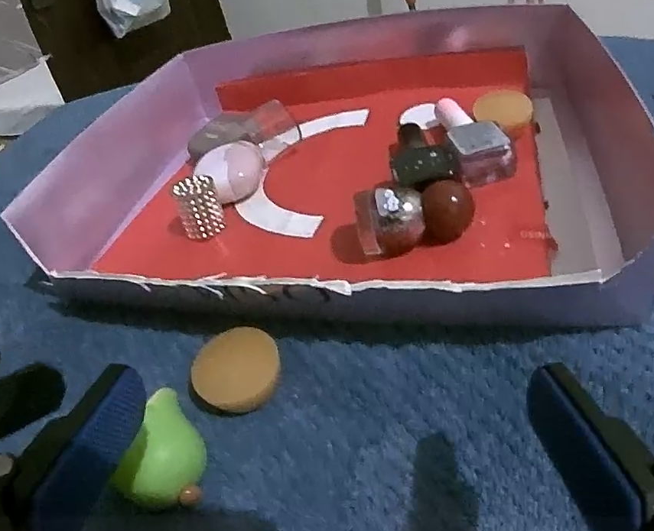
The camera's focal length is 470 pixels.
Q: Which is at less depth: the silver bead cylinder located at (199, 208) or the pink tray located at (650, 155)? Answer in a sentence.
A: Of the two, the silver bead cylinder located at (199, 208) and the pink tray located at (650, 155), the one nearest the camera is the pink tray.
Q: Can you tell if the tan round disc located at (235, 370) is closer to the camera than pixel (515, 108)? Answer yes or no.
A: yes
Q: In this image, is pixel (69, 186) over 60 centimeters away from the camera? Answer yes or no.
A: no
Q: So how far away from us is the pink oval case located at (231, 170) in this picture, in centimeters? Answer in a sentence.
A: Measured from the camera, the pink oval case located at (231, 170) is 27.6 centimeters away.
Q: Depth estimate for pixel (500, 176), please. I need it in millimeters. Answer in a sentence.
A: Measured from the camera, pixel (500, 176) is 239 millimeters away.
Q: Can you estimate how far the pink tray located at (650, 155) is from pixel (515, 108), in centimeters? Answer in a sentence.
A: The distance separating pixel (515, 108) and the pink tray located at (650, 155) is roughly 12.5 centimeters.
